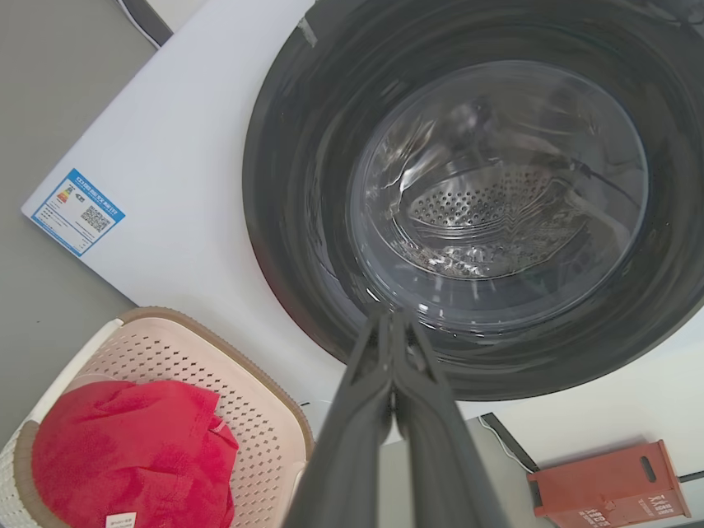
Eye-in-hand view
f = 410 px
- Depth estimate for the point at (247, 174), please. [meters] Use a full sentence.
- In camera coordinates, the point at (247, 174) has a depth of 0.380 m.
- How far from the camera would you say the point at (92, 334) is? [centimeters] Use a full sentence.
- The z-distance from the camera to the point at (92, 334) is 48.0 cm.
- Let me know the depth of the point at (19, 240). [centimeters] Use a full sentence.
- The point at (19, 240) appears at a camera distance of 46.6 cm.
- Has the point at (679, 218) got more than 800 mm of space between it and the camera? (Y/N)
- N
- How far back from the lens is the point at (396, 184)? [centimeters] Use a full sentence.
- Looking through the camera, the point at (396, 184) is about 40.7 cm away.
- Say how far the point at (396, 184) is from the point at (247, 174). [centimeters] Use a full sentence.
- As the crow flies, the point at (396, 184) to the point at (247, 174) is 14.4 cm.
